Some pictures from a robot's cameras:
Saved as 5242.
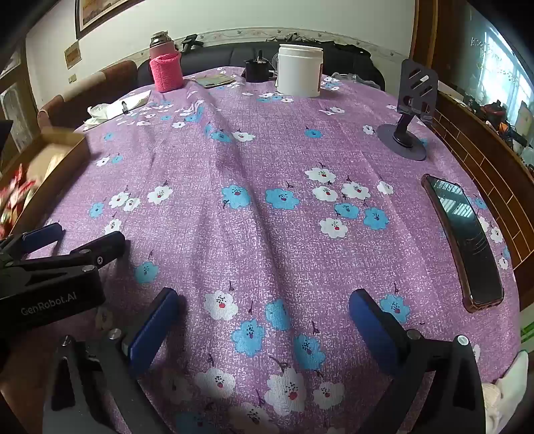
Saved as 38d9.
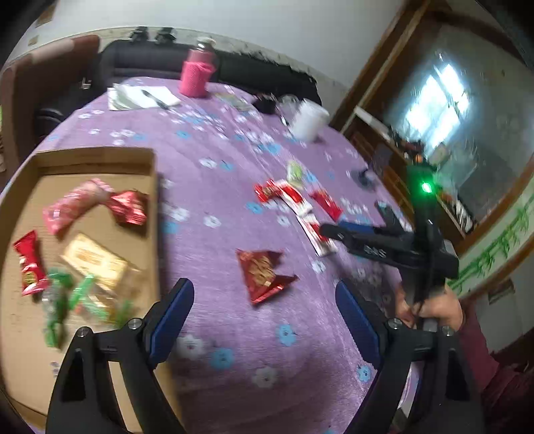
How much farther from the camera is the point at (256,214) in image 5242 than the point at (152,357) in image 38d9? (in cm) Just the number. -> 9.0
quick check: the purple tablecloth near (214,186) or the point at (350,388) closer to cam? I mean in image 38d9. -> point at (350,388)
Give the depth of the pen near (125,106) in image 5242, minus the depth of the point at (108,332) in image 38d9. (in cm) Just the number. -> 29.7
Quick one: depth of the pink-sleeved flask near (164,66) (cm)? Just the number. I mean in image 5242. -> 34.4
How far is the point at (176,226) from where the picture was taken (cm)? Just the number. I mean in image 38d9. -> 21.4
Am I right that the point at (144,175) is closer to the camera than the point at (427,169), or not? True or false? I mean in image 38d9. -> False
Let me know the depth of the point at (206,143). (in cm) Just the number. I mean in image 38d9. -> 33.9
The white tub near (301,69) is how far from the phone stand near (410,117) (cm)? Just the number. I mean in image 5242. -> 20.0
